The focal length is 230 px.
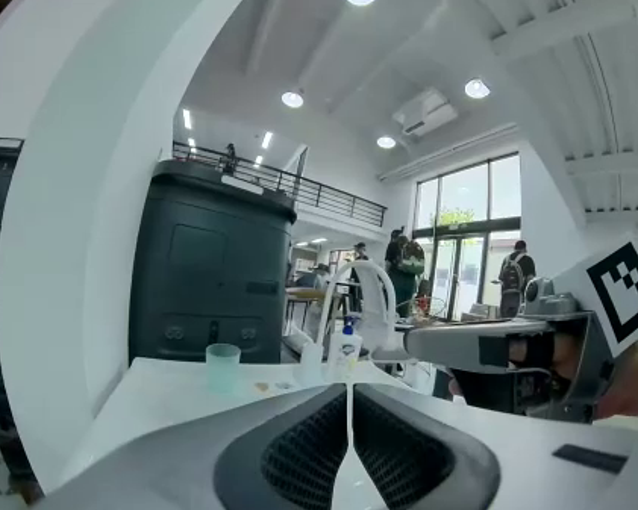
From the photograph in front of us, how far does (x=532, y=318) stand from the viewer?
132 millimetres

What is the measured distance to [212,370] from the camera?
44.9 centimetres

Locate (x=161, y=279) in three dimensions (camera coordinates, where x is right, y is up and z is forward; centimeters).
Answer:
(-44.7, -6.2, 58.8)

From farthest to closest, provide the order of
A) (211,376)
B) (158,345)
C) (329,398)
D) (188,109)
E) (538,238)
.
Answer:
(188,109) → (538,238) → (158,345) → (211,376) → (329,398)

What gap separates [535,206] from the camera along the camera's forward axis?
3.28 metres

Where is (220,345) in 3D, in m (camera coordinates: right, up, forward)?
(-0.240, -0.214, 0.509)

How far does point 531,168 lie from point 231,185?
544.6 cm

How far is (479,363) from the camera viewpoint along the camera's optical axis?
0.12 meters

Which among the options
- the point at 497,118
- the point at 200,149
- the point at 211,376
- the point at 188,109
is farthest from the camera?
the point at 200,149

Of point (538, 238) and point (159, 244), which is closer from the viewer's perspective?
point (159, 244)

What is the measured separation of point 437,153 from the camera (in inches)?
206.91

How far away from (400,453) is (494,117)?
6073 mm

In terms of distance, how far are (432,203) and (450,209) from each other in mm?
695

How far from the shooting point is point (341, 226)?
22.472 ft

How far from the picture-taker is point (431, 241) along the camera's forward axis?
5994 millimetres

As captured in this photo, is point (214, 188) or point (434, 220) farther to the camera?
point (434, 220)

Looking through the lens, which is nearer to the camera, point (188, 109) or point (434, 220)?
point (188, 109)

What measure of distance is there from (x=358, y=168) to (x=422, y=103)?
9.089 feet

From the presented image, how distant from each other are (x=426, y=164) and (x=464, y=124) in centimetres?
163.8

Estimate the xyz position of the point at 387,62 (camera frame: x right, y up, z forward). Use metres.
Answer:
(1.285, 3.980, 3.837)

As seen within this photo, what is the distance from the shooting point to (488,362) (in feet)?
0.38

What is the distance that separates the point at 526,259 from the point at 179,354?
151.86 inches

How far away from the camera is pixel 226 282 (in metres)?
0.69
